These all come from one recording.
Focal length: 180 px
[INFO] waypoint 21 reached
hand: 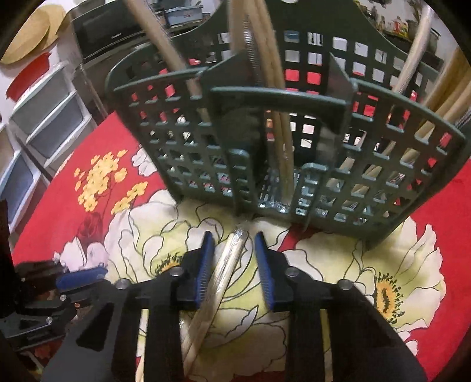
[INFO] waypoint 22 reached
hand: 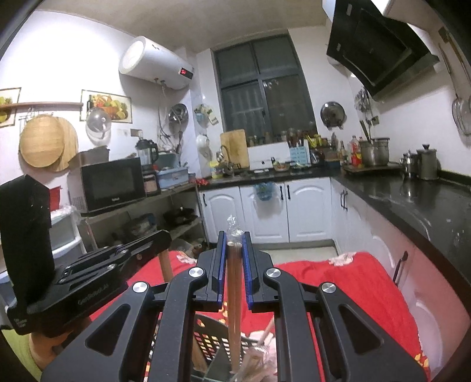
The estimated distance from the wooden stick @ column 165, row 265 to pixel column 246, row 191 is 1493 millimetres.
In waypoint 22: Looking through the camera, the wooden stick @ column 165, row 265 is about 154 millimetres away.
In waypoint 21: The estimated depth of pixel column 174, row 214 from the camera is 142 millimetres.
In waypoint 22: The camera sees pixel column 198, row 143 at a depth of 2023 millimetres.
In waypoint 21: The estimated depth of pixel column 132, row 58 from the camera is 73 millimetres.
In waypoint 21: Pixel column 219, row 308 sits 95 millimetres from the camera.
